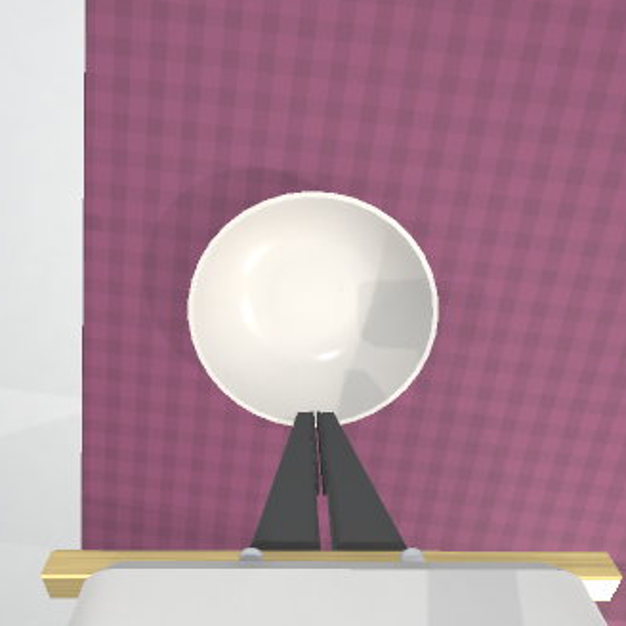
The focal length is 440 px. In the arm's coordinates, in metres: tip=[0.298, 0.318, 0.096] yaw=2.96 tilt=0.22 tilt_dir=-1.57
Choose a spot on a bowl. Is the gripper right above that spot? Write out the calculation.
Bowl: at (313, 308)
Where the gripper would land: (308, 283)
Offset right in the image ≈ 0.003 m
Offset up in the image ≈ -0.017 m
Image right, in the arm's axes = (cos(yaw), sin(yaw)) = (cos(2.96), sin(2.96)) = (-0.984, 0.181)
Image up, in the arm's axes = (-sin(yaw), cos(yaw)) = (-0.181, -0.984)
Move = offset right × image right + offset up × image up = 0.003 × (-0.984, 0.181) + (-0.017) × (-0.181, -0.984) = (0.000, 0.017) m
New position = tip + move = (0.298, 0.318) + (0.000, 0.017) = (0.298, 0.335) m
Length of the move = √(0.000² + 0.017²) = 0.017 m
Lined up (within 0.02 m)? 0.017 < 0.02, so yes
